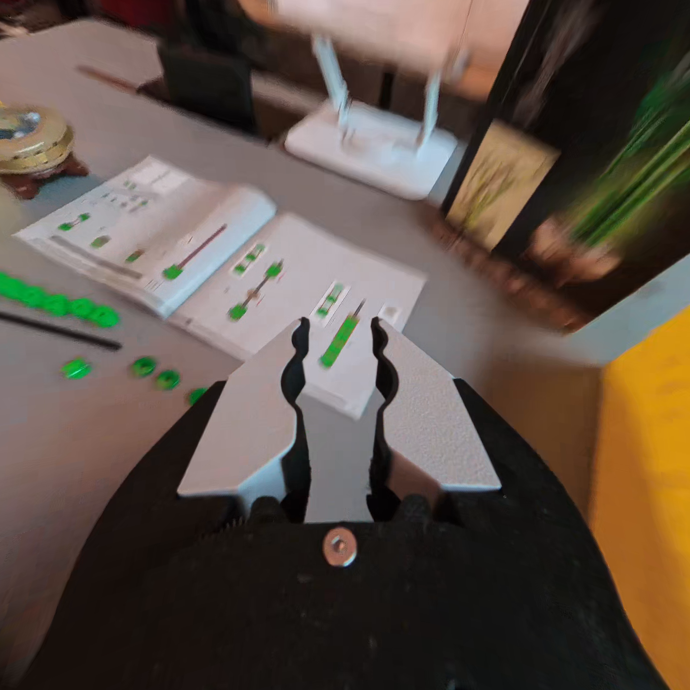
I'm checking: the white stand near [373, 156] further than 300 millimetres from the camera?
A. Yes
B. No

A

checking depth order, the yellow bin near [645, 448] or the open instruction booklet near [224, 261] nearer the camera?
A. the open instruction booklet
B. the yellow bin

B

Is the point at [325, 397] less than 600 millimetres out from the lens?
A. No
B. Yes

B

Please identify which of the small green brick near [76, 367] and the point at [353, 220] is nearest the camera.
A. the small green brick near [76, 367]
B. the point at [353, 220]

A

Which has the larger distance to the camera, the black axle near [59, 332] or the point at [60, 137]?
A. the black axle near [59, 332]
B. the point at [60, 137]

B

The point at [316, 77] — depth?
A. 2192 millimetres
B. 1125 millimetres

A

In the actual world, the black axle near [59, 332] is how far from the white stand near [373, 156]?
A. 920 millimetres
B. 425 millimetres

B

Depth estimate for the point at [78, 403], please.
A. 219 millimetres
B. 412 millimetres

A

